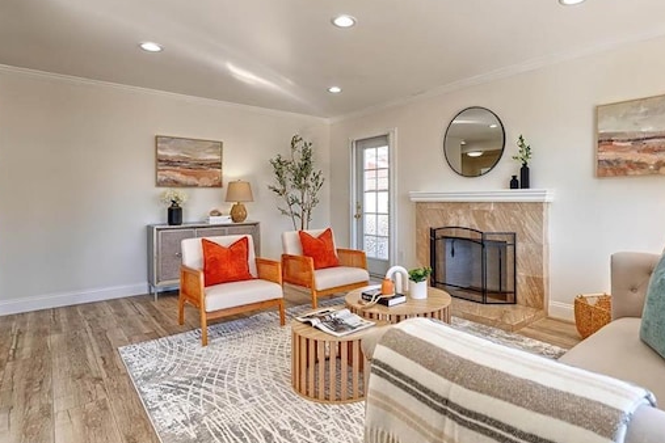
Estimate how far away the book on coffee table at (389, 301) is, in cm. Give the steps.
Endpoints: (376, 302), (406, 298)
True size ≈ 21.1 cm
Size in pixels = √((406 − 376)² + (302 − 298)²) = 30 px
Focal length ≈ 380 px
Distance from the camera = focal length × true size ÷ size in pixels = 380 × 21.1 ÷ 30 = 267.3 cm
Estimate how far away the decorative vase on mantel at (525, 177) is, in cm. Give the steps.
Endpoints: (524, 163), (525, 189)
True size ≈ 25.0 cm
Size in pixels = √((525 − 524)² + (189 − 163)²) = 26 px
Distance from the camera = focal length × true size ÷ size in pixels = 380 × 25.0 ÷ 26 = 365.4 cm
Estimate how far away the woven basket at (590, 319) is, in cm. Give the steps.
Endpoints: (584, 294), (584, 339)
True size ≈ 33.9 cm
Size in pixels = 339 − 294 = 45 px
Distance from the camera = focal length × true size ÷ size in pixels = 380 × 33.9 ÷ 45 = 286.3 cm
